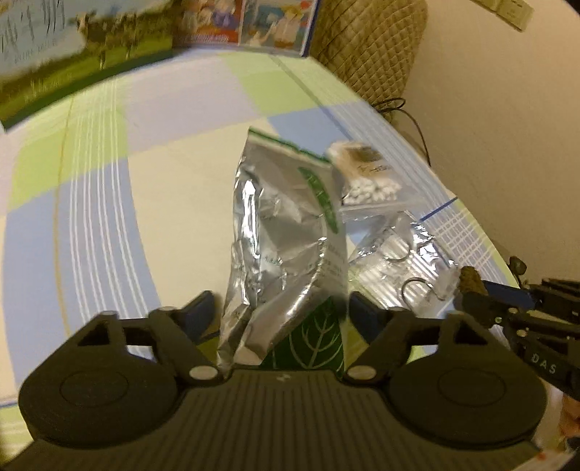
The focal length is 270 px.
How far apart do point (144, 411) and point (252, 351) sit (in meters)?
0.08

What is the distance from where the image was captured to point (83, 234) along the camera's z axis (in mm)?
168

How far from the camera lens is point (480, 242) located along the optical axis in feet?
0.79

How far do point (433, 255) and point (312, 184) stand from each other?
0.362ft

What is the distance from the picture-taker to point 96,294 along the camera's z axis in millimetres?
150

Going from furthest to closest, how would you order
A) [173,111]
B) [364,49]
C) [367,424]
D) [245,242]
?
[364,49] → [173,111] → [245,242] → [367,424]

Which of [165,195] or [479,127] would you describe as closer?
[165,195]

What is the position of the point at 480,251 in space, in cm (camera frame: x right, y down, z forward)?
(21.2, 2.5, 23.3)

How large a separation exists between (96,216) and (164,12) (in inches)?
11.03

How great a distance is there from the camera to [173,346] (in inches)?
2.78

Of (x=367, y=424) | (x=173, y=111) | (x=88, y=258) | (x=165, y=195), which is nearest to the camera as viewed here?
(x=367, y=424)

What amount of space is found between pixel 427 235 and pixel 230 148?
0.19 meters

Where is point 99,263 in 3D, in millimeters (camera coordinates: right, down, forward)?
(-133, 25, 161)

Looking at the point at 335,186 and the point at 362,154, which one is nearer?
the point at 335,186

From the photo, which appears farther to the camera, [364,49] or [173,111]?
[364,49]

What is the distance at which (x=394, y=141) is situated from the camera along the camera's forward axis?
29.4 centimetres

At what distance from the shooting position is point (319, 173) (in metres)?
0.19

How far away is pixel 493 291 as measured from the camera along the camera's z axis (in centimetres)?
16.4

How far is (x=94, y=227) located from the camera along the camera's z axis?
17.3 cm

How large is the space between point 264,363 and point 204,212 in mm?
123

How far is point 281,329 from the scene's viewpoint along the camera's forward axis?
0.401ft

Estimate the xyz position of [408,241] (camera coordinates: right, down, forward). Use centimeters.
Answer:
(9.5, 1.0, 19.0)

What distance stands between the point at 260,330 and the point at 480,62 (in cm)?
79.1
